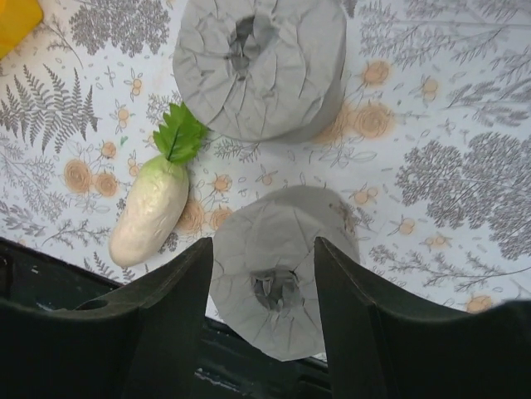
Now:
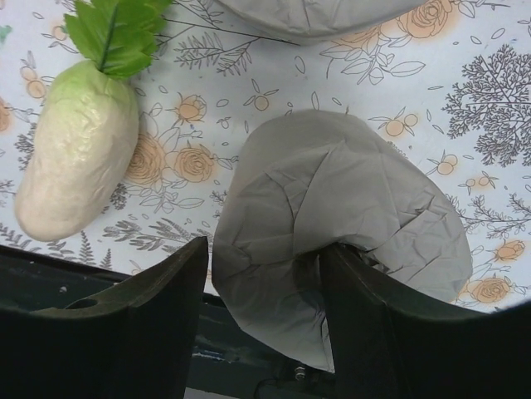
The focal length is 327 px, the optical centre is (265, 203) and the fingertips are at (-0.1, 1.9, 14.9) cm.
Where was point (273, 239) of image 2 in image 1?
[234, 258]
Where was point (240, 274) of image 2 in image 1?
[218, 280]
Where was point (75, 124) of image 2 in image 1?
[149, 189]
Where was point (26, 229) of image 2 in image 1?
[112, 255]
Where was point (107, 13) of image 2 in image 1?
[174, 130]
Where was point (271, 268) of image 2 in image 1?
[236, 277]
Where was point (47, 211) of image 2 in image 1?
[126, 243]
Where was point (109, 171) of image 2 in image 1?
[165, 219]
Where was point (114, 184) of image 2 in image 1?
[169, 230]
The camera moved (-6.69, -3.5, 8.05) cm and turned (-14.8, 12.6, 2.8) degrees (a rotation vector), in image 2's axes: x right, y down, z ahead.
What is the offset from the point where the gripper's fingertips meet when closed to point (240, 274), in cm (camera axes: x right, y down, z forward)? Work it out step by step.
In image 1: (218, 280)
Lens distortion: small
Corrected for the turn = (218, 280) rotated by (14.8, -12.6, -2.8) degrees = (145, 200)
Shift in x = 145 − 240 = -95 px
Pixels from centre = 145 − 265 = -120 px
Depth = (focal length × move right − pixels from centre × move ahead) ÷ shift = (327 × (-6.69) − (-120) × 8.05) ÷ (-95) = (-2187.63 − (-966)) ÷ (-95) = -1221.63 ÷ (-95) = 12.9 cm
Right of the camera = (x − centre x) × depth ÷ focal length = (240 − 265) × 12.9 ÷ 327 = -1.0 cm
Down from the camera = (y − centre y) × depth ÷ focal length = (274 − 203) × 12.9 ÷ 327 = 2.8 cm
From the fingertips = (right, down, depth) − fingertips = (-1.0, 2.8, 12.9) − (-0.1, 1.9, 14.9) = (-0.9, 0.9, -2.0) cm
Between the fingers? maybe
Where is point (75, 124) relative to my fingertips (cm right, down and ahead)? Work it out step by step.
In image 1: (149, 189)
Lens distortion: small
Corrected for the turn = (149, 189) rotated by (14.8, -12.6, -2.8) degrees = (48, 103)
Shift in x = 48 − 75 = -27 px
Pixels from centre = 48 − 265 = -217 px
Depth = (focal length × move right − pixels from centre × move ahead) ÷ shift = (327 × (-6.69) − (-217) × 8.05) ÷ (-27) = (-2187.63 − (-1746.85)) ÷ (-27) = -440.78 ÷ (-27) = 16.3 cm
Right of the camera = (x − centre x) × depth ÷ focal length = (75 − 265) × 16.3 ÷ 327 = -9.5 cm
Down from the camera = (y − centre y) × depth ÷ focal length = (124 − 203) × 16.3 ÷ 327 = -3.9 cm
From the fingertips = (right, down, depth) − fingertips = (-9.5, -3.9, 16.3) − (-0.1, 1.9, 14.9) = (-9.4, -5.8, 1.4) cm
Between the fingers? no
